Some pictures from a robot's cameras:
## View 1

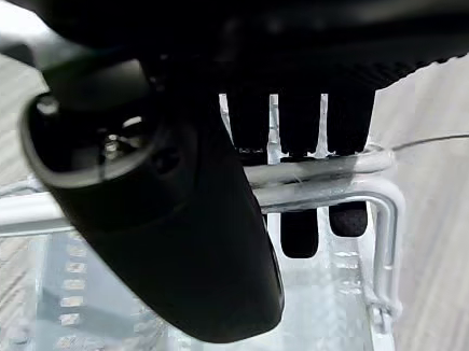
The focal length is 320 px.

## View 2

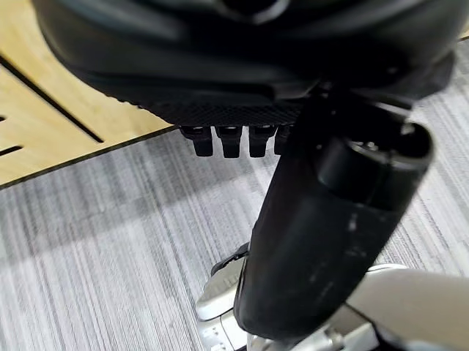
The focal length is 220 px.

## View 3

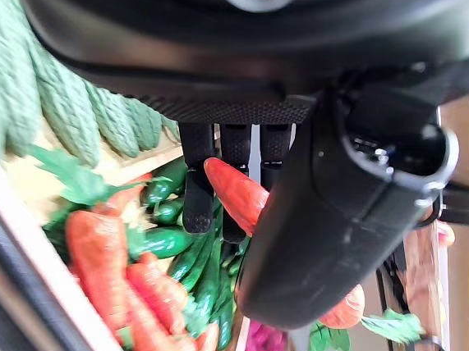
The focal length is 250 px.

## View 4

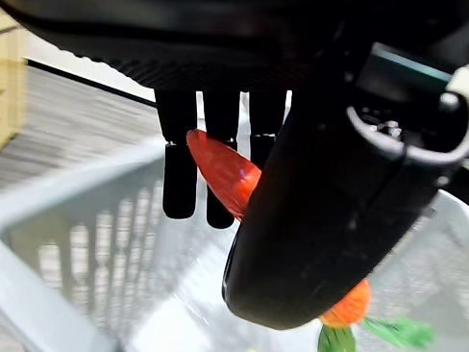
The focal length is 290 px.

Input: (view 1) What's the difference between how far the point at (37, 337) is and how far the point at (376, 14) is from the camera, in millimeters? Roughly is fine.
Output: 176 mm
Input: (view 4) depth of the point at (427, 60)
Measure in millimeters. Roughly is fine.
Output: 51 mm
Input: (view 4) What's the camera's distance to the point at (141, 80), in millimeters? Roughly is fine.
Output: 78 mm
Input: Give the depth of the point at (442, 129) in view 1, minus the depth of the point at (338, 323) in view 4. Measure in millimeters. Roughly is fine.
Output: 653 mm
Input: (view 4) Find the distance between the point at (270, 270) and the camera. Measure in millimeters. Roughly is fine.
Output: 75 mm
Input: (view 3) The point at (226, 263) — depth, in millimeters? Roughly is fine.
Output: 512 mm
